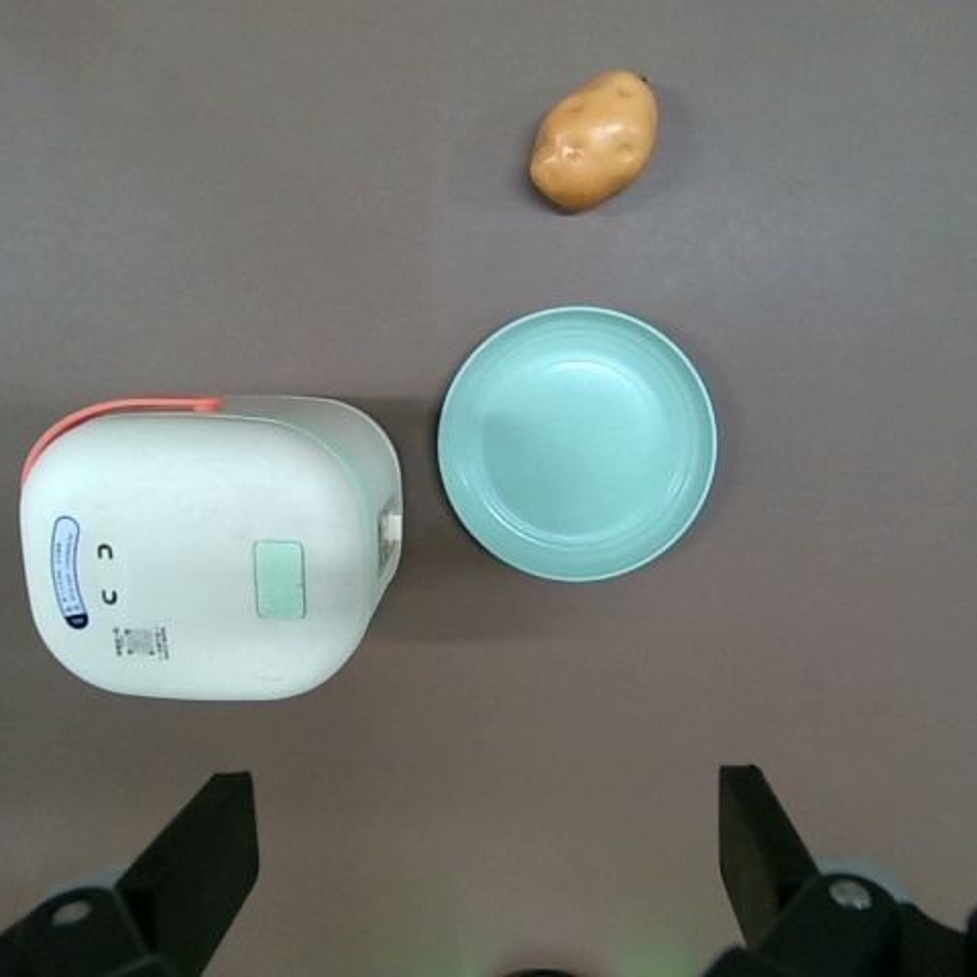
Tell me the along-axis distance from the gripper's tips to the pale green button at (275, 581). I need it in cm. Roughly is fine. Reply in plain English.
The remaining forward travel before the fingers are even with the pale green button at (275, 581) is 26 centimeters.

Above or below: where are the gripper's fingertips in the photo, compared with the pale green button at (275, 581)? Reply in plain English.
The gripper's fingertips appear below the pale green button at (275, 581) in the photo.

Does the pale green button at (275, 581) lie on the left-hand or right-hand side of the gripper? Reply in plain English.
Measured against the claw, the pale green button at (275, 581) lies left.

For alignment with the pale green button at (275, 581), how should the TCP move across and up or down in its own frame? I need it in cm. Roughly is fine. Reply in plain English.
The sideways and vertical offset from the gripper's axis to the pale green button at (275, 581) is 13 centimeters to the left and 3 centimeters down.

